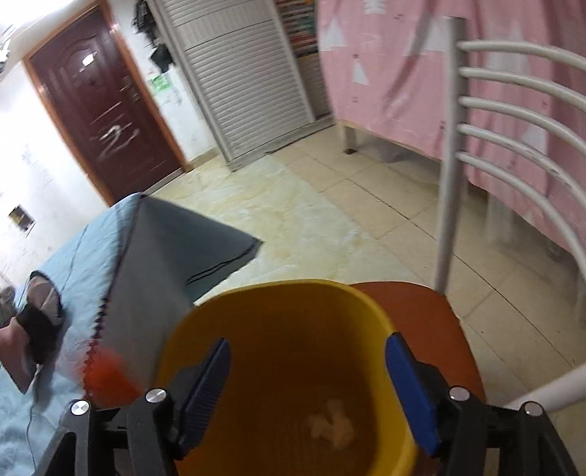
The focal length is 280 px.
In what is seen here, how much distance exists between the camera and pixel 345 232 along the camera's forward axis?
124.3 cm

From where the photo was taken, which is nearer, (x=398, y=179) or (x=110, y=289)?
(x=110, y=289)

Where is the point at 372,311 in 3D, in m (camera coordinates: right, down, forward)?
(0.068, 0.062, 0.226)

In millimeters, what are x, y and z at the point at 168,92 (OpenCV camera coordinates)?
(-1099, -1315, 2043)

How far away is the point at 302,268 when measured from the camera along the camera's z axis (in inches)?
45.75

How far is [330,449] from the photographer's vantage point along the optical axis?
27.9cm

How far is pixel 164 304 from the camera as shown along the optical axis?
0.272m

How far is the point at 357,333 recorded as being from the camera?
260 millimetres

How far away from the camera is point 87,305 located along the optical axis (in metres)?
0.165

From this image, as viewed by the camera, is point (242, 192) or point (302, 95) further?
point (302, 95)

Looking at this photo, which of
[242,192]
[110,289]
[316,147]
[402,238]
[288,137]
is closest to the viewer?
[110,289]

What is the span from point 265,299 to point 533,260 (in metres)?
1.132

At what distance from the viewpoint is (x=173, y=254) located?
349mm

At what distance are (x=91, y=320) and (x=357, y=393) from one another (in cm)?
31.3

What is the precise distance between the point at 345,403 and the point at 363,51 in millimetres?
1411

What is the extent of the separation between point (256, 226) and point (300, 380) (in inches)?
46.61

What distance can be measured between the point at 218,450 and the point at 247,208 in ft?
4.815

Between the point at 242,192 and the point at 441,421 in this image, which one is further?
the point at 242,192

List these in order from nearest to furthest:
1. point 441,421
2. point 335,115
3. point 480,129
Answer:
point 441,421
point 480,129
point 335,115

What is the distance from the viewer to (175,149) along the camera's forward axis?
235.4 centimetres

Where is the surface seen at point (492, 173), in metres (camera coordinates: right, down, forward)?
(0.217, -0.078, 0.244)

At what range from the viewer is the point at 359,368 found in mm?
293

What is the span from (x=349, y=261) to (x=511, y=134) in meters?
0.812
